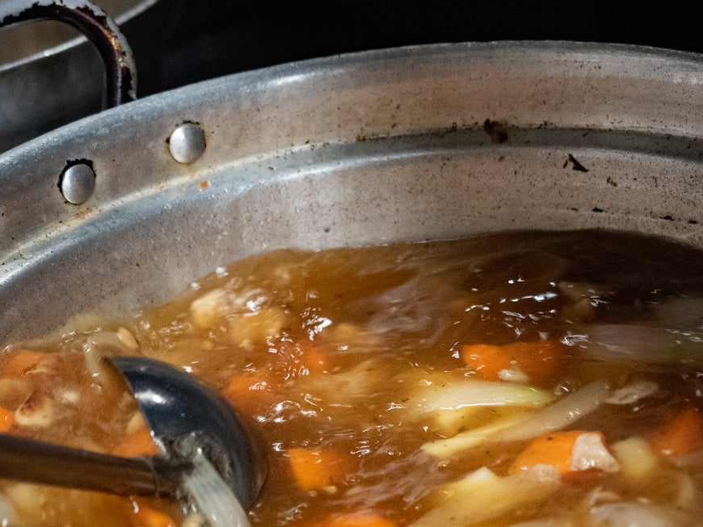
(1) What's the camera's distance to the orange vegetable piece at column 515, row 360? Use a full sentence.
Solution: The orange vegetable piece at column 515, row 360 lies at roughly 71.8 centimetres from the camera.
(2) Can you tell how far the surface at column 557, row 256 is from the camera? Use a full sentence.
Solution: The surface at column 557, row 256 lies at roughly 78.6 centimetres from the camera.
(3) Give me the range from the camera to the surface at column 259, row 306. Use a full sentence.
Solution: Relative to the camera, the surface at column 259, row 306 sits at a depth of 76.7 centimetres.
